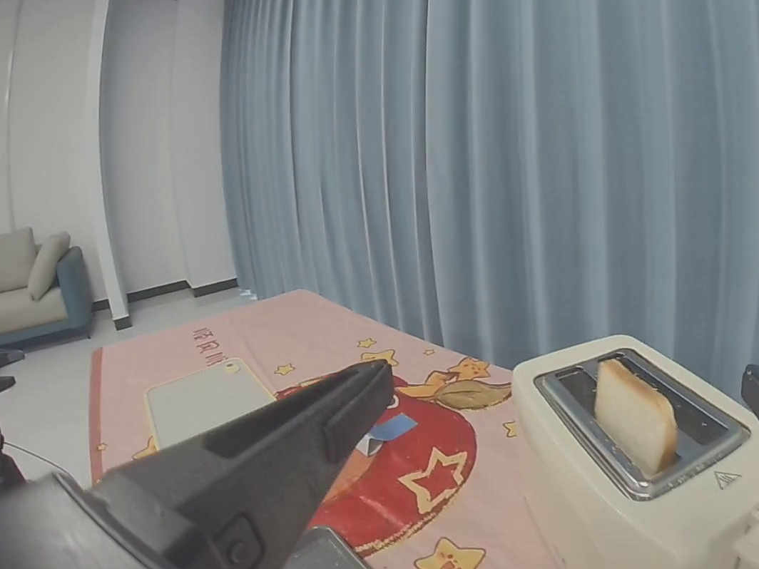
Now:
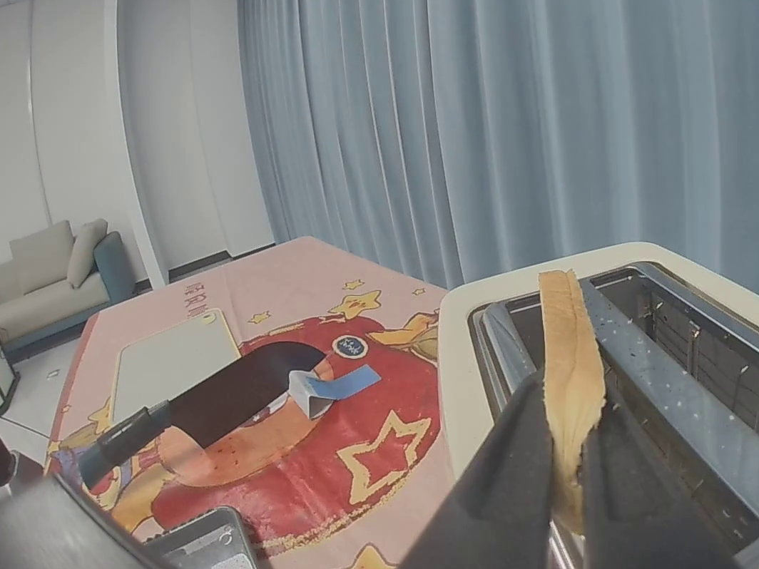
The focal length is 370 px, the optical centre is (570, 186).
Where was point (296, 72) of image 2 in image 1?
[281, 115]
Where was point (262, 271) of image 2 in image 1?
[269, 323]
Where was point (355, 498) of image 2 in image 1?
[423, 509]
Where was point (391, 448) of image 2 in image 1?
[441, 473]
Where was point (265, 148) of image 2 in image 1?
[237, 183]
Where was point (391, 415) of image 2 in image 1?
[435, 450]
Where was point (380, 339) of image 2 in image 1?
[407, 392]
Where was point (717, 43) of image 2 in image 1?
[678, 149]
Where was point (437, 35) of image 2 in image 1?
[432, 110]
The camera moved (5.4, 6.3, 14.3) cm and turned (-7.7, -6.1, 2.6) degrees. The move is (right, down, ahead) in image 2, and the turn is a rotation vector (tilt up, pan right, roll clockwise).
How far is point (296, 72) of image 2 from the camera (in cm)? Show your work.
Same point in image 1: (281, 115)
Lens distortion: too large to triangulate
Depth by eye ≈ 177.8 cm
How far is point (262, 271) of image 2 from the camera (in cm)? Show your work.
Same point in image 1: (269, 323)
Lens distortion: too large to triangulate
Depth by eye ≈ 62.5 cm
